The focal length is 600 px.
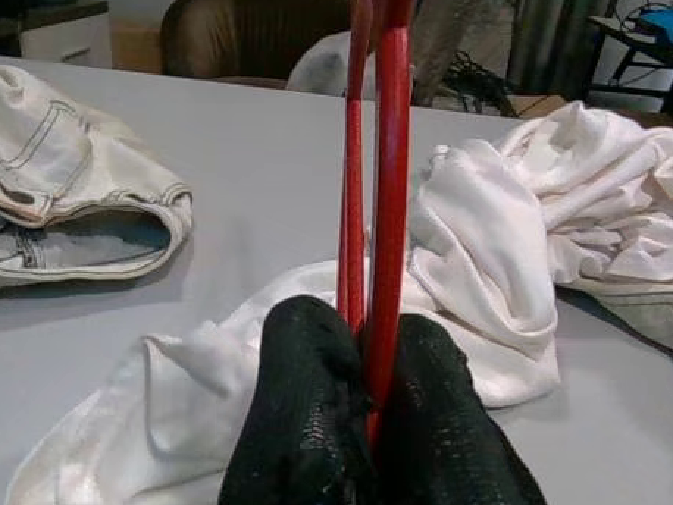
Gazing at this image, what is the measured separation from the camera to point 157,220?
387 millimetres

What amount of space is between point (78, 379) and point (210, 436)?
0.322 ft

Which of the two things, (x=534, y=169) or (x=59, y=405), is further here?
(x=534, y=169)

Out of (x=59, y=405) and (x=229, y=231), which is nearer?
(x=59, y=405)

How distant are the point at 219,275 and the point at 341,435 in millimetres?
306

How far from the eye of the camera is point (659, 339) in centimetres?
34.5

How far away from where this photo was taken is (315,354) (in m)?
0.072

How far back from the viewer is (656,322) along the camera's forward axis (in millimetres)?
342

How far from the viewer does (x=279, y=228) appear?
0.426 m

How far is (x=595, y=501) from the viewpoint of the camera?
23.8 centimetres

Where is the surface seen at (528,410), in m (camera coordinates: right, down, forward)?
(0.089, 0.074, 0.282)

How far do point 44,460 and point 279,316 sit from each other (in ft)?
0.567

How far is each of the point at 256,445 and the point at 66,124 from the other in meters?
0.398

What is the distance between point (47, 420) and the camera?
241 mm

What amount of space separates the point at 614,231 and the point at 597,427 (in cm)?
14.1

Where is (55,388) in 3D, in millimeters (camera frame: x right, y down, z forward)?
(-125, 61, 258)

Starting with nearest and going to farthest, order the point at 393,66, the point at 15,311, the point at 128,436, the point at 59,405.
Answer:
the point at 393,66 < the point at 128,436 < the point at 59,405 < the point at 15,311

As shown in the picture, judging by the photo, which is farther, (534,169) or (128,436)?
(534,169)

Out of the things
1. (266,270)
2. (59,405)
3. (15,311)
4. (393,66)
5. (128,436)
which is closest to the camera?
(393,66)

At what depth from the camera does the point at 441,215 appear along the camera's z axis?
33.8 centimetres

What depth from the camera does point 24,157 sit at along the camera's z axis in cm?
37.3

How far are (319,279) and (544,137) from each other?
203 millimetres

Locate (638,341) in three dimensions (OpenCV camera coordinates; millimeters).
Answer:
(174, 52, 351)
